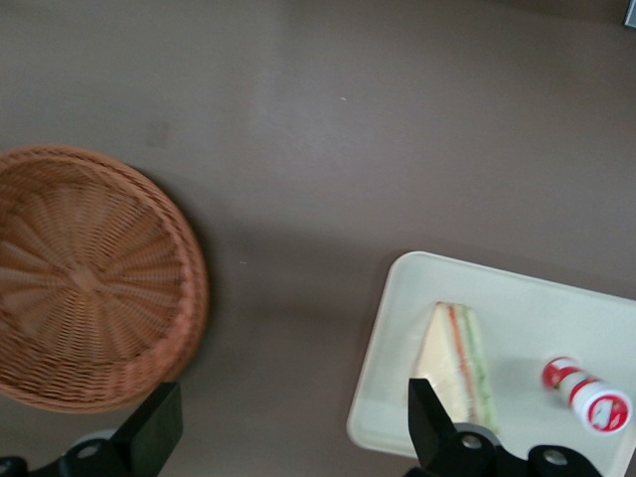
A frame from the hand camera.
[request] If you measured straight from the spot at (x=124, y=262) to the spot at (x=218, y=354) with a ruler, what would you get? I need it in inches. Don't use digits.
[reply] six inches
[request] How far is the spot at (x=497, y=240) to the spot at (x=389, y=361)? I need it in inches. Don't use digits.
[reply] eight inches
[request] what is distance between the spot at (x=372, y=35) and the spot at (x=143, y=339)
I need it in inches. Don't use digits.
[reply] seventeen inches
